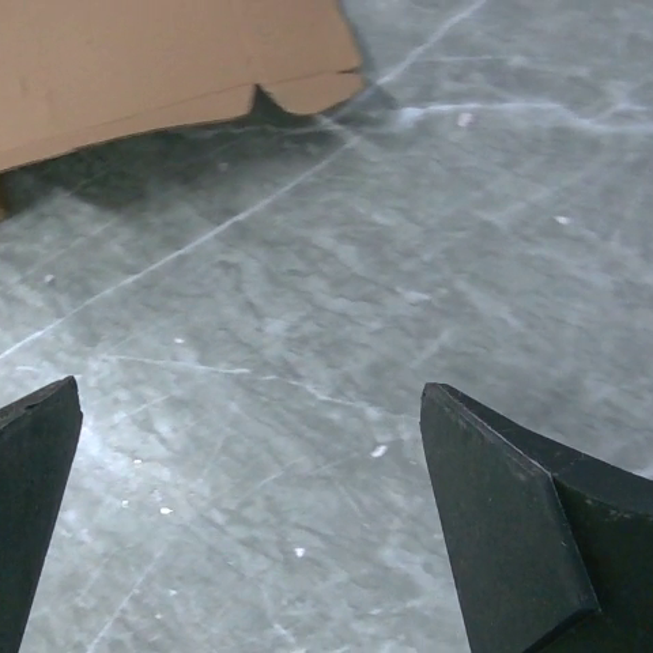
Should the box at 48,75 be slid right or left to be centred horizontally, assuming the camera doesn't move?
=> right
Moving forward 20 centimeters, would the gripper's fingertips go farther than the box at 48,75?
=> No.
